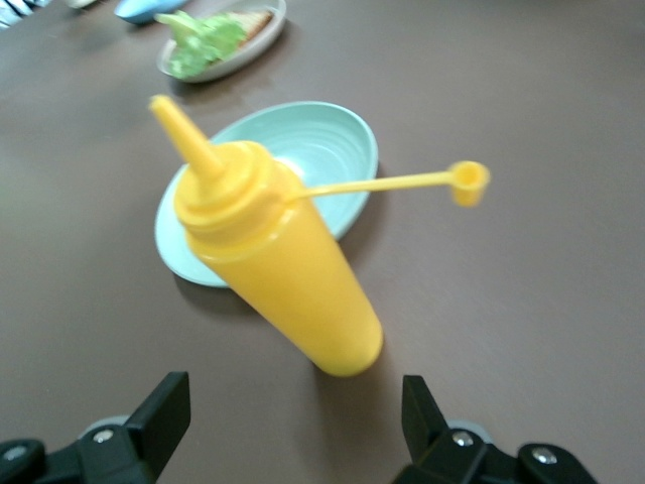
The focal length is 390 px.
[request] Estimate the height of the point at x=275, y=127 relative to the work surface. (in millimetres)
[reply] 16 mm
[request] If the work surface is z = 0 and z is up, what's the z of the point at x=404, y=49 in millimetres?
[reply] 0 mm
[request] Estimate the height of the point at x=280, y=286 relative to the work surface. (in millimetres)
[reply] 111 mm
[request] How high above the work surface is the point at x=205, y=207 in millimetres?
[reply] 150 mm
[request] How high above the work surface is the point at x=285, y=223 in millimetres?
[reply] 136 mm
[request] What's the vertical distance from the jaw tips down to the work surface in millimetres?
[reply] 67 mm
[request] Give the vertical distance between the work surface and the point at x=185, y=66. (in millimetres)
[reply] 34 mm
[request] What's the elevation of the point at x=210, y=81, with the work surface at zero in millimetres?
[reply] 0 mm
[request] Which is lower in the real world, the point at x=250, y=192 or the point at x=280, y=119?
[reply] The point at x=280, y=119
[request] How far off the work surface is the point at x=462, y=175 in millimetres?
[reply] 136 mm
